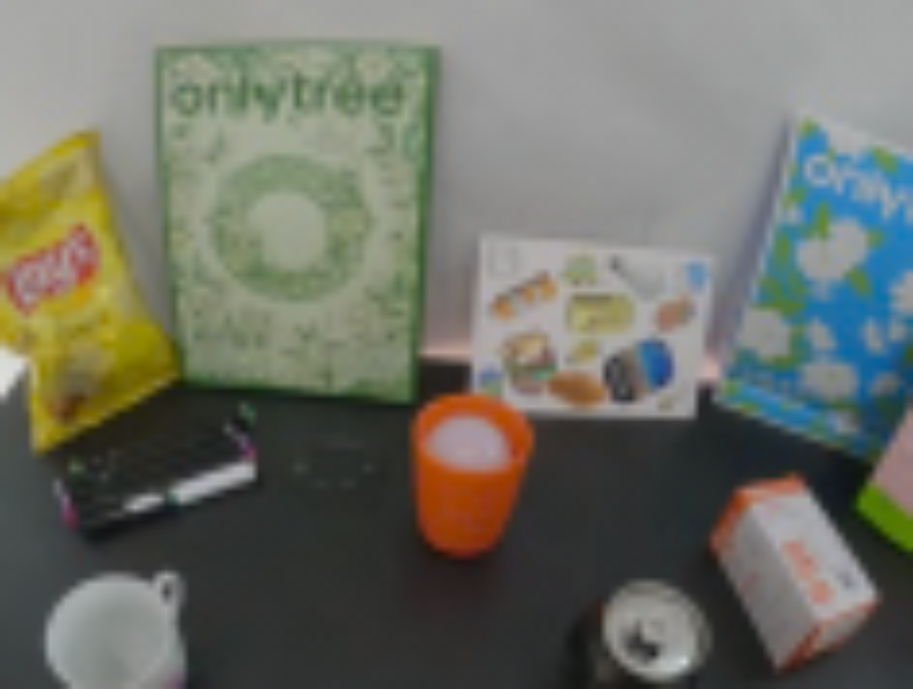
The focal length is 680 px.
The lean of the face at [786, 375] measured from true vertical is 2 deg.
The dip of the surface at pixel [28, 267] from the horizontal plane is 64 deg.
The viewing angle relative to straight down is 56 deg.
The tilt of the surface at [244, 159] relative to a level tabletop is 83 deg.
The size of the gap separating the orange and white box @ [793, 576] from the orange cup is 15 cm.
